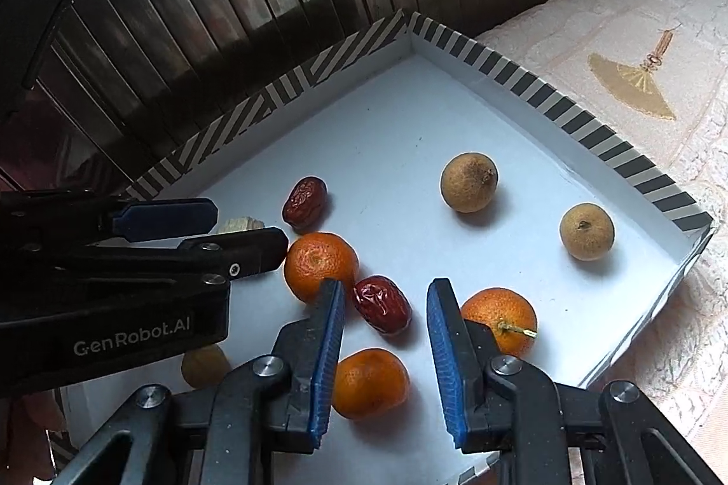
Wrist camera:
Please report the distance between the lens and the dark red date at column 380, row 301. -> 15.3 centimetres
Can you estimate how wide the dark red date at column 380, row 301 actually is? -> 1.8 centimetres
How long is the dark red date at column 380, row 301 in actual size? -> 2.7 centimetres
